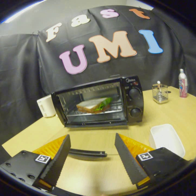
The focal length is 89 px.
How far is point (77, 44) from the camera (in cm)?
69.1
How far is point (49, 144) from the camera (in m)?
0.100
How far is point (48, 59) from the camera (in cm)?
83.0
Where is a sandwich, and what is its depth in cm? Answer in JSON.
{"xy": [93, 104], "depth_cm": 33.4}
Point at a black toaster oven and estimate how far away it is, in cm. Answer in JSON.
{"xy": [131, 102], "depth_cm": 26.5}
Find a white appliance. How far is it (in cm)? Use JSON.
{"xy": [46, 106], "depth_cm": 58.7}
